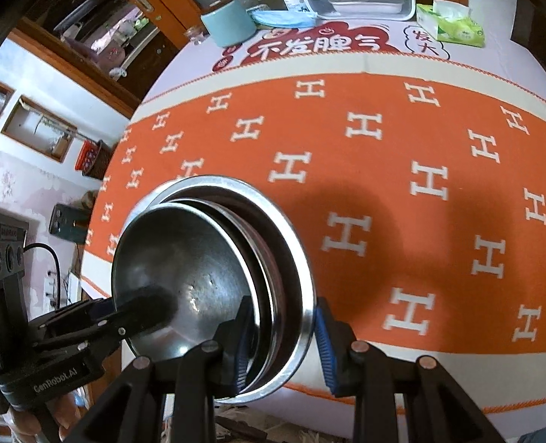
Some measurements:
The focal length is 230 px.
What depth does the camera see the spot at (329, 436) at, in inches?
6.7
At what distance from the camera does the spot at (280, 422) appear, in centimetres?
19.3
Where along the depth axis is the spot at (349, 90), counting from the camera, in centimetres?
29.1
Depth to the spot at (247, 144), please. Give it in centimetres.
32.4
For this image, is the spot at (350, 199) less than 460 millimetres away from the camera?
Yes.
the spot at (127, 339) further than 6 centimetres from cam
Yes.
